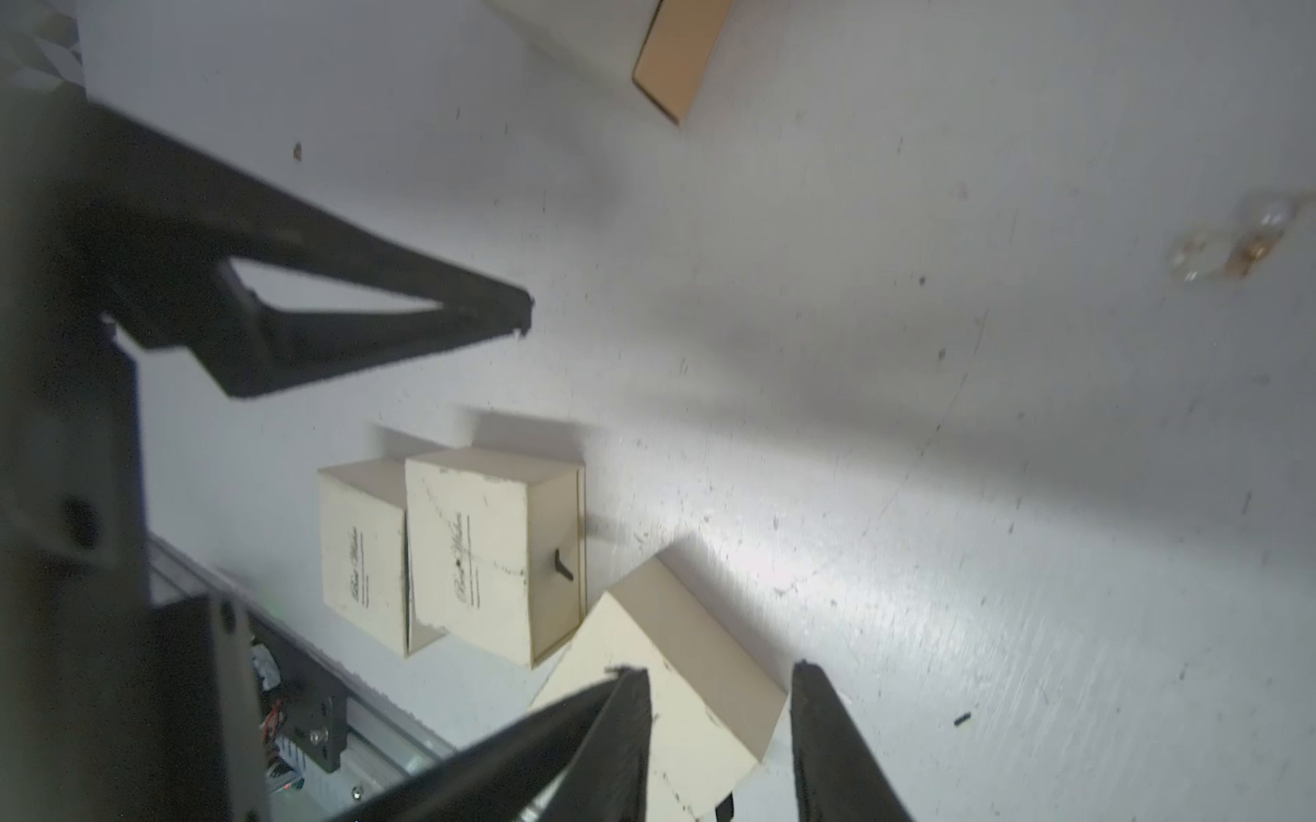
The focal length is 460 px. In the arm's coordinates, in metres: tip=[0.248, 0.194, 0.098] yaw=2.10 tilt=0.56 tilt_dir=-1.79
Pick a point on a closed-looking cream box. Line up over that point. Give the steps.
Closed-looking cream box: at (495, 506)
Where the gripper would land: (781, 546)
Error right in the image ≈ -0.109 m
Error up in the image ≈ 0.009 m
Image right, in the arm's axes = (cos(yaw), sin(yaw)) = (cos(2.10), sin(2.10)) = (-0.505, 0.863)
Image up, in the arm's axes = (-sin(yaw), cos(yaw)) = (-0.863, -0.505)
Move = error right × image right + error up × image up = -0.109 × (-0.505, 0.863) + 0.009 × (-0.863, -0.505) = (0.047, -0.099) m
New position = tip + move = (0.248, 0.194) + (0.047, -0.099) = (0.295, 0.095) m
Length of the move = √(0.047² + (-0.099)²) = 0.110 m
Lined up already (within 0.02 m)? 0.110 ≥ 0.02, so no
